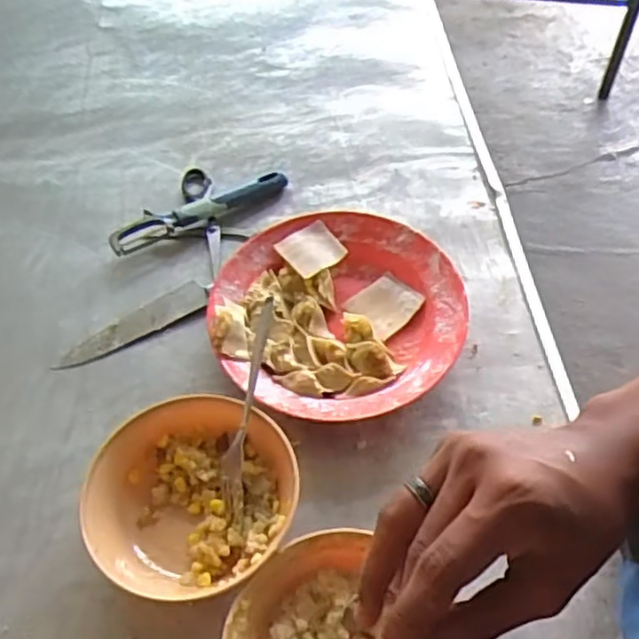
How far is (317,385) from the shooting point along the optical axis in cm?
53.9

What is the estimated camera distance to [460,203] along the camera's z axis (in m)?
0.68

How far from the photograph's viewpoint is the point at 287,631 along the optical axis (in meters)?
0.44

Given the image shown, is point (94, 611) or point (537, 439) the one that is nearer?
point (537, 439)

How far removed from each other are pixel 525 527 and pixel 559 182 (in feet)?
4.98

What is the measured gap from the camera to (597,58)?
1.91 meters

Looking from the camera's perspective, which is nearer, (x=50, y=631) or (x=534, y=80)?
(x=50, y=631)

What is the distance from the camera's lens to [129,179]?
2.304 ft

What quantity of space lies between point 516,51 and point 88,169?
154.2cm

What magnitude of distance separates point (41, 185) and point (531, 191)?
48.51 inches

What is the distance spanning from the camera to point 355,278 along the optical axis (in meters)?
0.63

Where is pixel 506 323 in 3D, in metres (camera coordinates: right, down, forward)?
(0.163, 0.003, 0.600)

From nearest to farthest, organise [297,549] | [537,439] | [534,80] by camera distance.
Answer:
[537,439] → [297,549] → [534,80]

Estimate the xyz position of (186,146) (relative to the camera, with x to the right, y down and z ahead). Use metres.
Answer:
(-0.141, -0.184, 0.730)

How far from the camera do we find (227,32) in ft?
2.67

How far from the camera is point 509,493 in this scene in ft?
0.91

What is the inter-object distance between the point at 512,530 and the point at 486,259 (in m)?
0.40

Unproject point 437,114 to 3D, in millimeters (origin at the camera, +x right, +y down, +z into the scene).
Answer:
(129, -222, 745)

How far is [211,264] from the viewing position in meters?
0.65

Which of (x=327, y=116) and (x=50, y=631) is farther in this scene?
(x=327, y=116)

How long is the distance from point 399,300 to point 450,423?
0.12 meters

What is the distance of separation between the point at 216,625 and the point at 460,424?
0.23m

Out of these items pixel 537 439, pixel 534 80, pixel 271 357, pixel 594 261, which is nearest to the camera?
pixel 537 439
